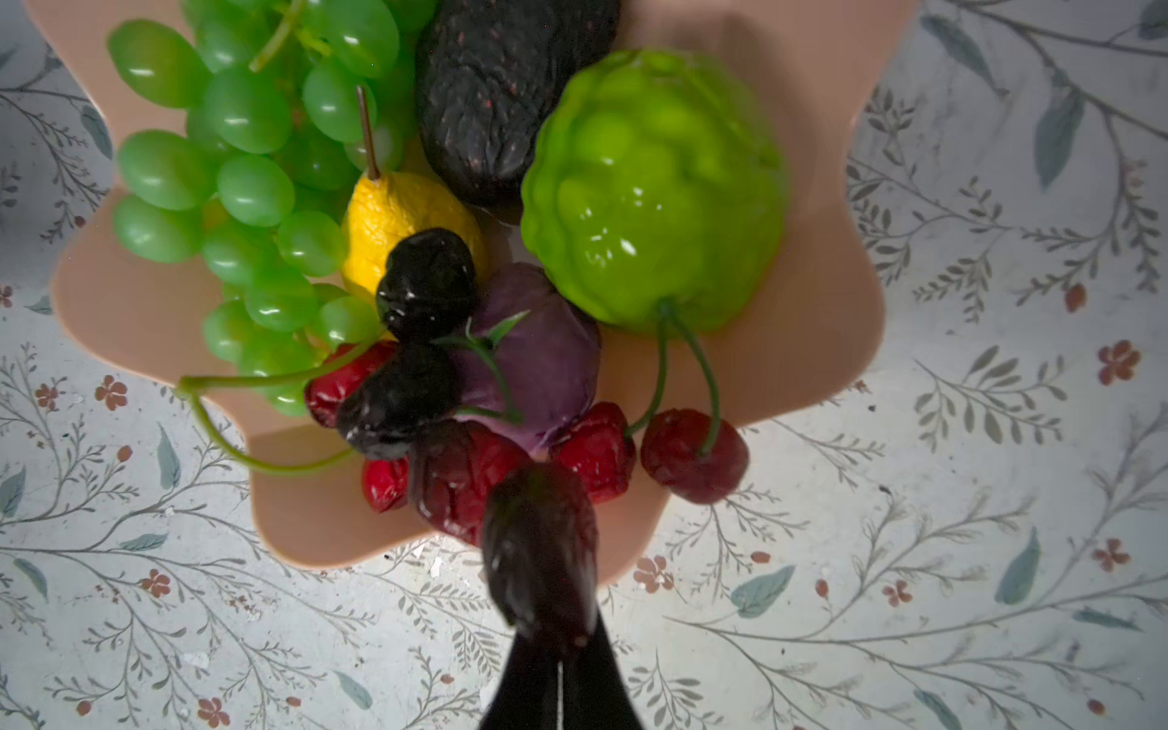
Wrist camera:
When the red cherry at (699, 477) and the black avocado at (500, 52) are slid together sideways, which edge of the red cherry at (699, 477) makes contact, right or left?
Left
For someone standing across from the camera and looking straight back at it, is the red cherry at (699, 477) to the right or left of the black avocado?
Left
